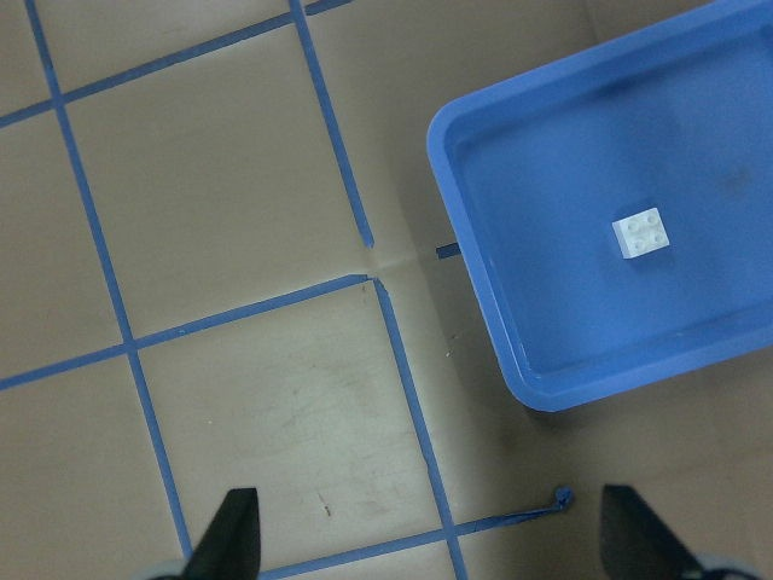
The horizontal and vertical correction to target the blue tray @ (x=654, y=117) is 8.2 inches right and 6.6 inches up.
Along the gripper's pointing direction, the blue tray lies ahead of the fingertips by 13.1 inches.
